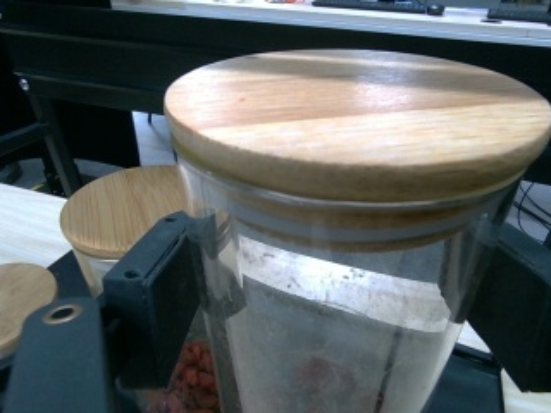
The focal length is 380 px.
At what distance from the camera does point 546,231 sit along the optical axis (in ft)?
4.673

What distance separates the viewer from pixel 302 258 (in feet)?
0.171

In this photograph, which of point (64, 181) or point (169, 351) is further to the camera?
point (64, 181)

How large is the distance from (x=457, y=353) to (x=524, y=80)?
0.205m

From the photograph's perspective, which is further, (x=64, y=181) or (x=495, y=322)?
(x=64, y=181)

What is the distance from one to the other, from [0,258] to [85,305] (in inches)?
15.76

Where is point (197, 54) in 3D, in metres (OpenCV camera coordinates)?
(-0.048, -0.093, 0.230)

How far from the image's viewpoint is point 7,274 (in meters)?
0.228

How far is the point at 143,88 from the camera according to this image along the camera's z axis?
258 mm

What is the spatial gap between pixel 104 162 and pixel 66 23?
1.288m

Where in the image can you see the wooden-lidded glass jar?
[359,233]

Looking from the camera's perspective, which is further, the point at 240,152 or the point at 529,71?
the point at 529,71

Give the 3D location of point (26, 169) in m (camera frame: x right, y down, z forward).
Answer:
(-1.078, -0.161, 1.665)

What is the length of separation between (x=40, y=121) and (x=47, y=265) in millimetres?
145

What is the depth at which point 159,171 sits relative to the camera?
189mm

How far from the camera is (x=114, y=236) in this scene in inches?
5.77

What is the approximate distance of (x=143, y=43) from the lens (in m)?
0.239

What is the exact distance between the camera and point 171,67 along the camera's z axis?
0.794ft
